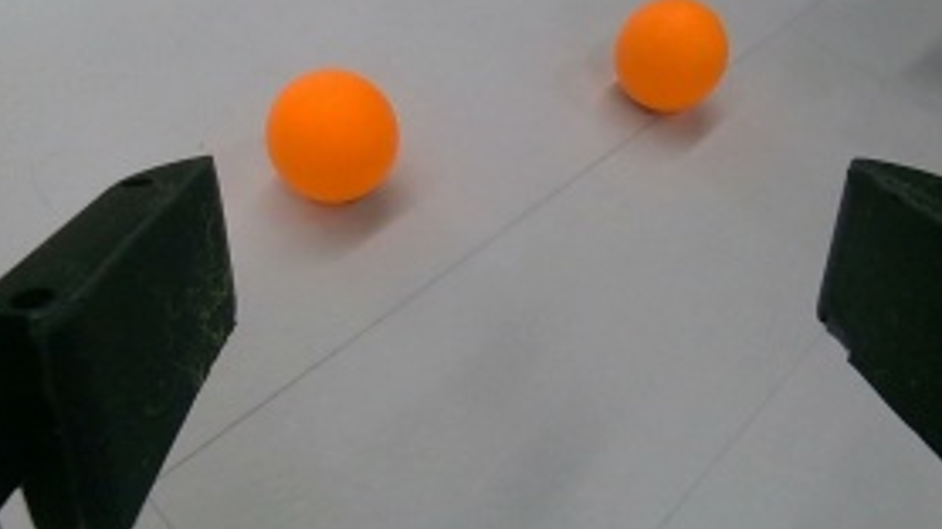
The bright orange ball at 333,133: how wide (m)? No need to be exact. I'd estimate 0.04 m.
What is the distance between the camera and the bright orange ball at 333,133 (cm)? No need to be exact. Estimated at 21 cm.
